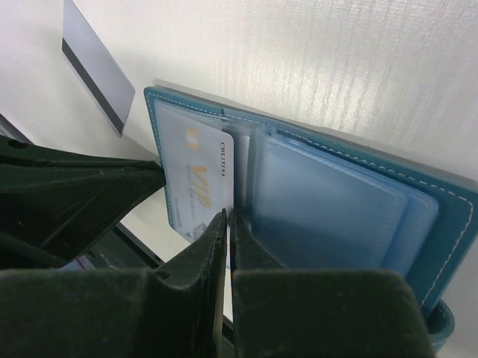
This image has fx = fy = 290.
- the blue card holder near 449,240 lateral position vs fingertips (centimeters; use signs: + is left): -7.0
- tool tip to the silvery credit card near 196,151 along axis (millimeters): 27
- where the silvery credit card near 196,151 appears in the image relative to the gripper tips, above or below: above
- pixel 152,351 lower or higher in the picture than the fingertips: lower
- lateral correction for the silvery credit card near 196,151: left
